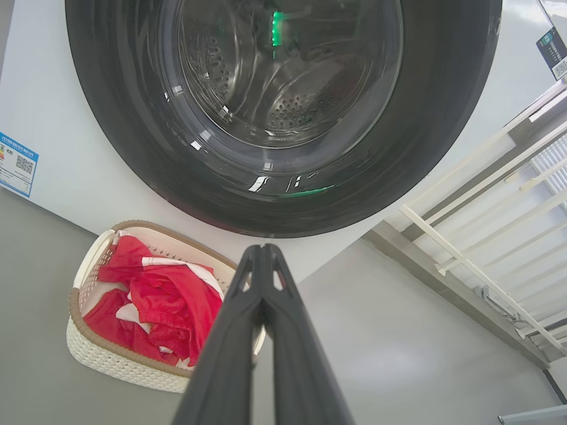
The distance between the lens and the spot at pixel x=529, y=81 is 36.9 centimetres.
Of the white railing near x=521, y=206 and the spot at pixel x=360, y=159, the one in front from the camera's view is the spot at pixel x=360, y=159.
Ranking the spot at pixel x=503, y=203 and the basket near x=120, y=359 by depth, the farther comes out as the spot at pixel x=503, y=203.
